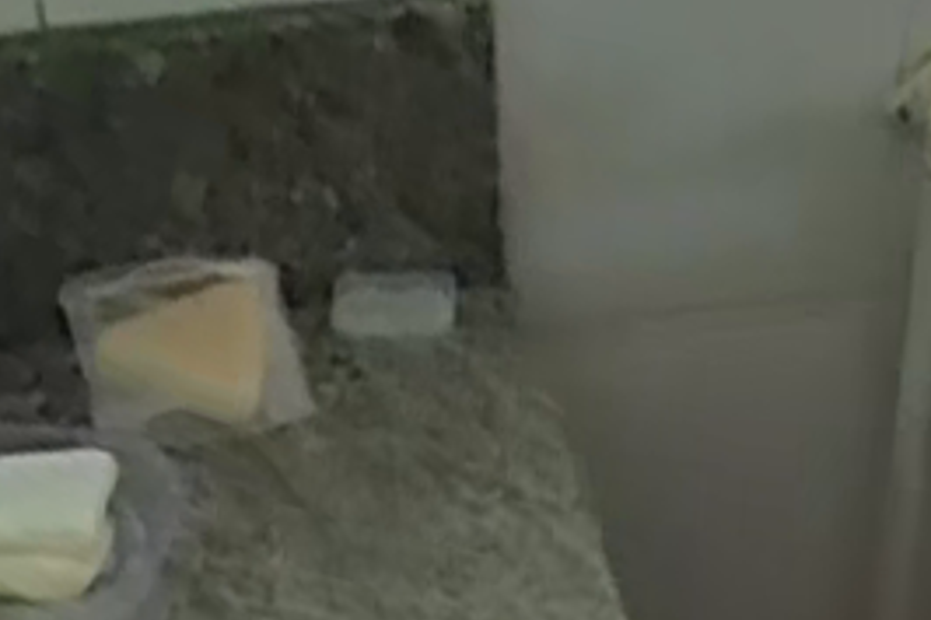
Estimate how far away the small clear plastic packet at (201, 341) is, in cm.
95.0
